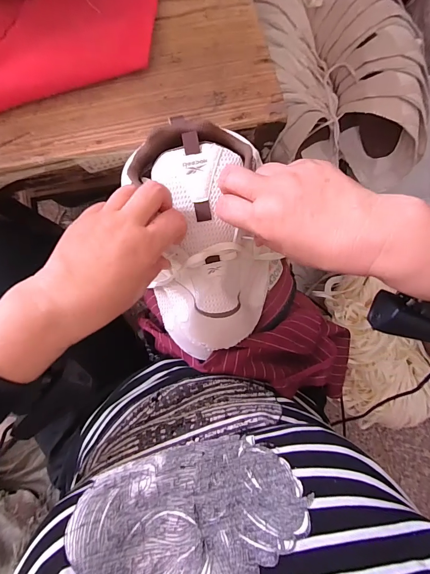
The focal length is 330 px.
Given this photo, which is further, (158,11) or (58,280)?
(158,11)

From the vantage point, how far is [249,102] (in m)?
0.370

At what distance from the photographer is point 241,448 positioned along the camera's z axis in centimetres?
24.6

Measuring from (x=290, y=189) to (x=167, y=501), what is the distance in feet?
0.771

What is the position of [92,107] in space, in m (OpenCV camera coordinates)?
(-0.131, -0.193, 0.355)

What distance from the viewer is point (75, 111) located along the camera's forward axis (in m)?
0.353

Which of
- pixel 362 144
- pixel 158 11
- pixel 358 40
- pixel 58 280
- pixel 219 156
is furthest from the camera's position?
pixel 362 144

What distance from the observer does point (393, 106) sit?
1.879 feet

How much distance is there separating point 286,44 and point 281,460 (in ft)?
2.008

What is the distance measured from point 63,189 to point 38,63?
337 millimetres

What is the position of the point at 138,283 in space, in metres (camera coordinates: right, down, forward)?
(-0.062, -0.003, 0.272)

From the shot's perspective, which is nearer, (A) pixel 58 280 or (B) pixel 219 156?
(A) pixel 58 280

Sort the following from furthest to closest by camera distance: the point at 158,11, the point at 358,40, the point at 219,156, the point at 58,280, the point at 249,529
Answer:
the point at 358,40, the point at 158,11, the point at 219,156, the point at 58,280, the point at 249,529

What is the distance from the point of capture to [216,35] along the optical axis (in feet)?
1.204

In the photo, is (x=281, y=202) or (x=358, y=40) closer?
(x=281, y=202)

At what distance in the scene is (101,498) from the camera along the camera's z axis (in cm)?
22.5

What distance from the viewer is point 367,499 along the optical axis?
0.683 feet

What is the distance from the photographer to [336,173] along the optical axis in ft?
0.817

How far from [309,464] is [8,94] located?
1.436 feet

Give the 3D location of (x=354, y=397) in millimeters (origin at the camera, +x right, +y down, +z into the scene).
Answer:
(285, 226, 677)

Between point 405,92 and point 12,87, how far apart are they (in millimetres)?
598

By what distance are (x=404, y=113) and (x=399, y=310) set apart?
0.491m

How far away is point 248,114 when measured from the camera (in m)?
0.371
